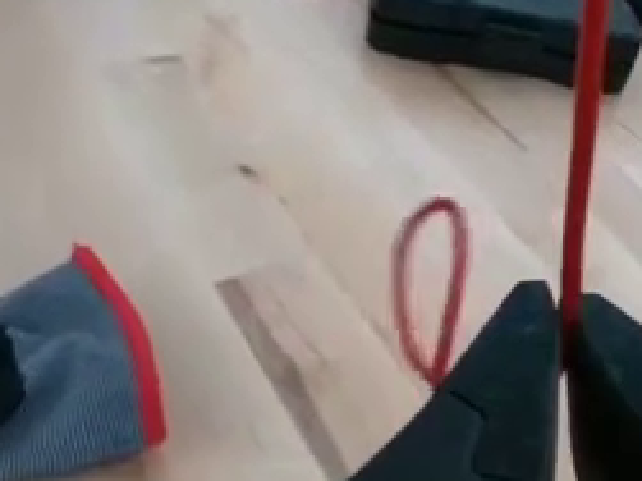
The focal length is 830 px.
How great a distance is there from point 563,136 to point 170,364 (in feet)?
0.80

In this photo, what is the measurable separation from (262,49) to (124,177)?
0.414 ft

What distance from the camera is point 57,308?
28.4cm

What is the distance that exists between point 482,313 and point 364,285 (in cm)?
4.8

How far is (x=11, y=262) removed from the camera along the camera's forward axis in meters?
0.33

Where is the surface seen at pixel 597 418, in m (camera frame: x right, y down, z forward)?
(0.028, 0.018, 0.082)

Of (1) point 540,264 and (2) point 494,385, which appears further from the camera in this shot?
(1) point 540,264

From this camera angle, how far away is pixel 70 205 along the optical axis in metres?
0.35

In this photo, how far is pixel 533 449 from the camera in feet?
0.21

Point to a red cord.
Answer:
[589,24]

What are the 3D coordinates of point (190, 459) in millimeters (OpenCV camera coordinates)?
(-38, 67, 271)

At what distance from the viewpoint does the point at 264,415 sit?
285mm

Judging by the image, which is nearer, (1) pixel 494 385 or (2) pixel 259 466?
(1) pixel 494 385

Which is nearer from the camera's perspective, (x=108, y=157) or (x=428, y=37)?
(x=108, y=157)

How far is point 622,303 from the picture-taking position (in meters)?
0.34

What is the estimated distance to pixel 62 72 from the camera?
417 millimetres

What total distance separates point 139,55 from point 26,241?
0.460 feet

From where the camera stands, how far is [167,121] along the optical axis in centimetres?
39.7
